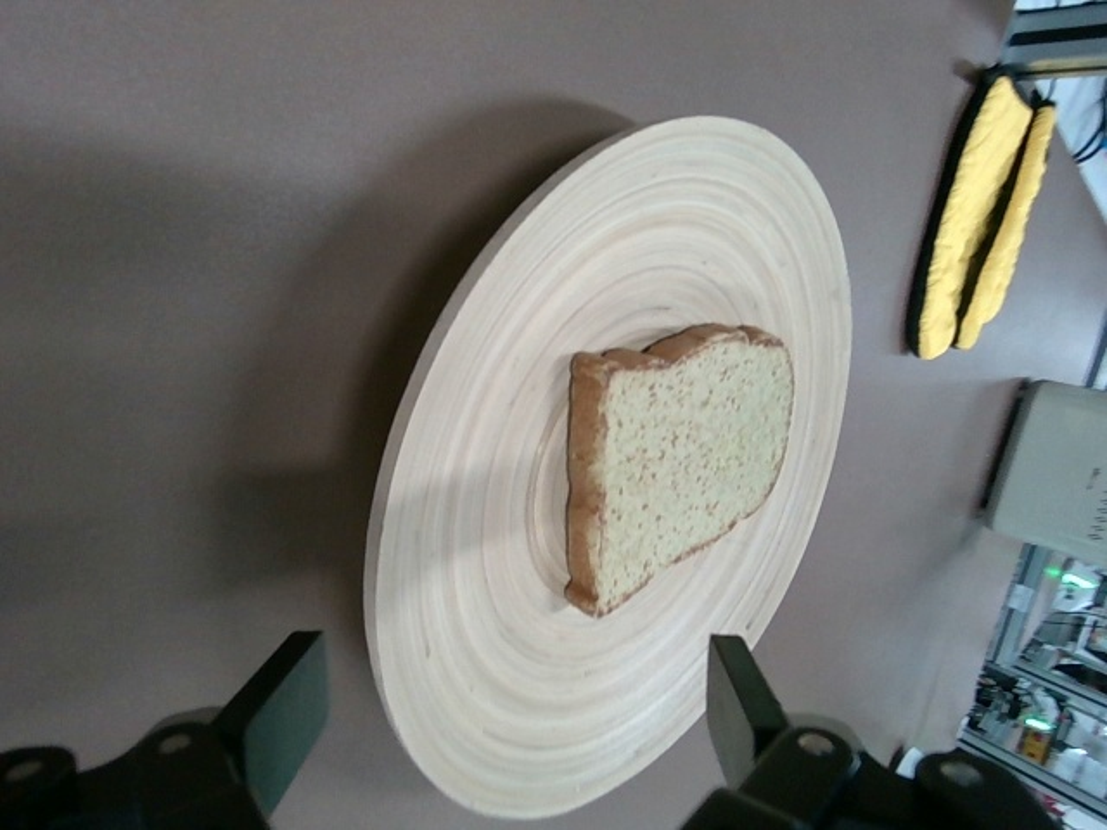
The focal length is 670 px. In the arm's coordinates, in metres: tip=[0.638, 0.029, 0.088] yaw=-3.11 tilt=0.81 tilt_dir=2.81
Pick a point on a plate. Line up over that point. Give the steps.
Plate: at (528, 704)
Where the gripper would land: (391, 583)
Offset right in the image ≈ 0.064 m
Offset up in the image ≈ -0.098 m
Image right, in the arm's axes = (cos(yaw), sin(yaw)) = (cos(-3.11), sin(-3.11)) = (-1.000, -0.032)
Image up, in the arm's axes = (-sin(yaw), cos(yaw)) = (0.032, -1.000)
Move = offset right * image right + offset up * image up = 0.064 * (-1.000, -0.032) + (-0.098) * (0.032, -1.000) = (-0.067, 0.096) m
Goal = tip + move = (0.638, 0.029) + (-0.067, 0.096) = (0.571, 0.125) m
Length of the move = sqrt((-0.067)^2 + 0.096^2) = 0.117 m
Already lined up (within 0.02 m)? 0.117 >= 0.02, so no
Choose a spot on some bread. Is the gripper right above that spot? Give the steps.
Bread: at (678, 424)
Where the gripper would land: (391, 583)
Offset right in the image ≈ 0.149 m
Offset up in the image ≈ 0.010 m
Image right, in the arm's axes = (cos(yaw), sin(yaw)) = (cos(-3.11), sin(-3.11)) = (-1.000, -0.032)
Image up, in the arm's axes = (-sin(yaw), cos(yaw)) = (0.032, -1.000)
Move = offset right * image right + offset up * image up = 0.149 * (-1.000, -0.032) + 0.010 * (0.032, -1.000) = (-0.149, -0.015) m
Goal = tip + move = (0.638, 0.029) + (-0.149, -0.015) = (0.489, 0.014) m
Length of the move = sqrt((-0.149)^2 + (-0.015)^2) = 0.150 m
Lined up (within 0.02 m)? 0.150 >= 0.02, so no
